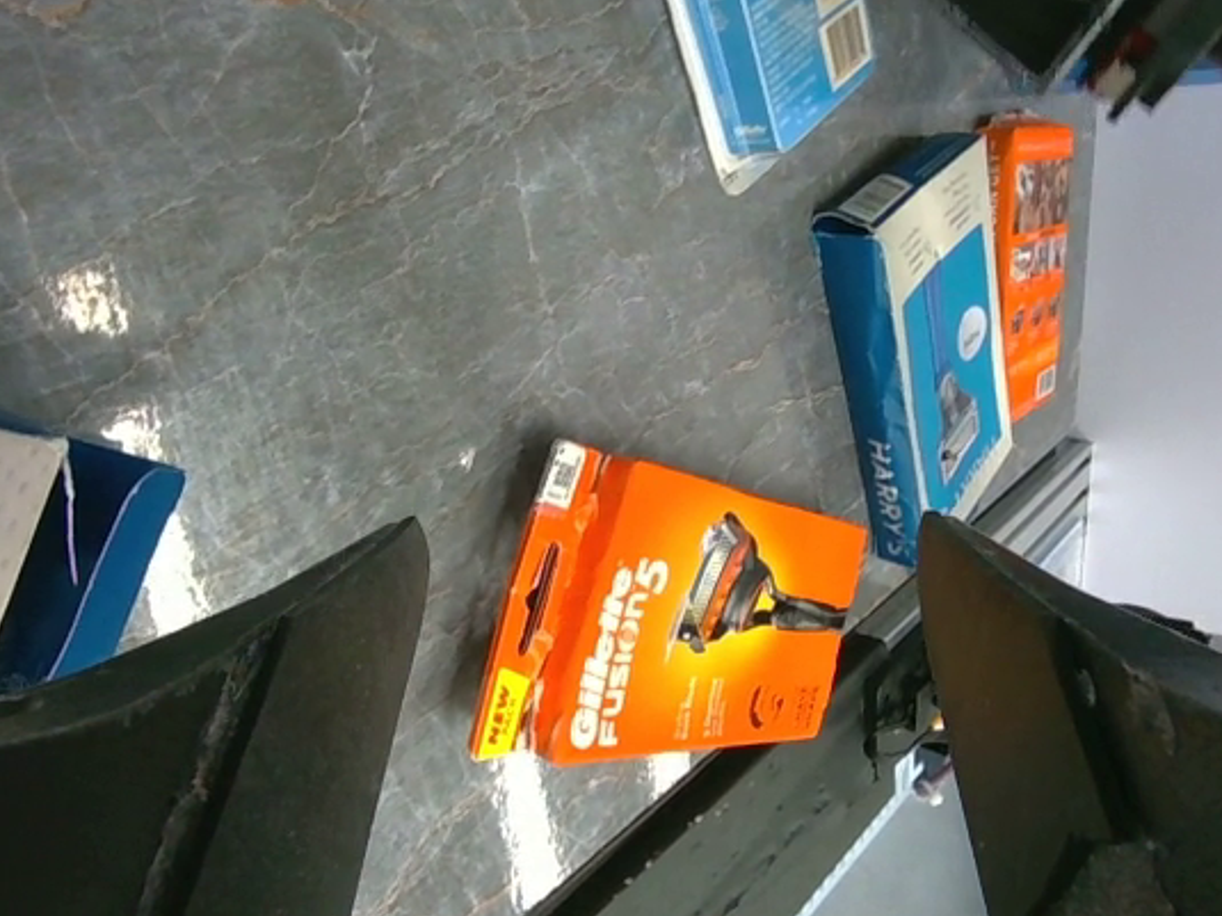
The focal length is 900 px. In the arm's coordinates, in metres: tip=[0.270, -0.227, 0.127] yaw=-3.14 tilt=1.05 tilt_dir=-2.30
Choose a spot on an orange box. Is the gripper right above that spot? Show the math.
Orange box: pixel (679, 601)
Going straight down, the gripper lands at: (314, 448)
Gap right in the image: about 0.122 m
Gap up in the image: about -0.072 m
Image right, in the arm's axes = (cos(yaw), sin(yaw)) = (cos(-3.14), sin(-3.14)) = (-1.000, -0.002)
Image up, in the arm's axes = (-sin(yaw), cos(yaw)) = (0.002, -1.000)
Move = gap right * image right + gap up * image up = 0.122 * (-1.000, -0.002) + (-0.072) * (0.002, -1.000) = (-0.122, 0.072) m
Goal = tip + move = (0.270, -0.227) + (-0.122, 0.072) = (0.148, -0.155) m
Distance to move = sqrt((-0.122)^2 + 0.072^2) = 0.142 m
Lined up (within 0.02 m)? 0.142 >= 0.02, so no
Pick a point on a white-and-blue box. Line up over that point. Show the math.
White-and-blue box: pixel (782, 23)
Going straight down, the gripper lands at: (314, 448)
Gap right in the image: about 0.168 m
Gap up in the image: about 0.129 m
Image right, in the arm's axes = (cos(yaw), sin(yaw)) = (cos(-3.14), sin(-3.14)) = (-1.000, -0.002)
Image up, in the arm's axes = (-sin(yaw), cos(yaw)) = (0.002, -1.000)
Move = gap right * image right + gap up * image up = 0.168 * (-1.000, -0.002) + 0.129 * (0.002, -1.000) = (-0.168, -0.129) m
Goal = tip + move = (0.270, -0.227) + (-0.168, -0.129) = (0.102, -0.356) m
Distance to move = sqrt((-0.168)^2 + (-0.129)^2) = 0.212 m
Lined up before the move (within 0.02 m)? 0.212 >= 0.02, so no
